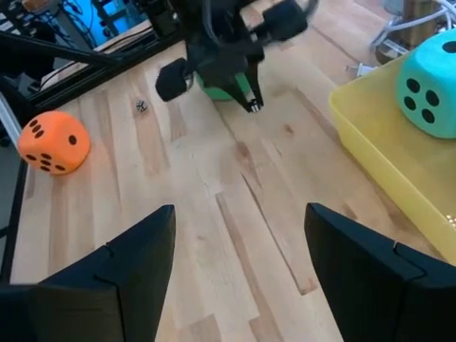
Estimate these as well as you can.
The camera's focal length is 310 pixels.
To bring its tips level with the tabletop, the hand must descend 0.224 m.
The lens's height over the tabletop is 0.320 m.
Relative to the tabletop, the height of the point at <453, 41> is 0.081 m.
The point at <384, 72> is 0.061 m above the tabletop.
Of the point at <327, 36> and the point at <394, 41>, the point at <394, 41> is higher.
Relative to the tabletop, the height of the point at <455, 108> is 0.061 m.
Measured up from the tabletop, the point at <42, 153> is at 0.060 m.
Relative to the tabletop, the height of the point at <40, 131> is 0.078 m.
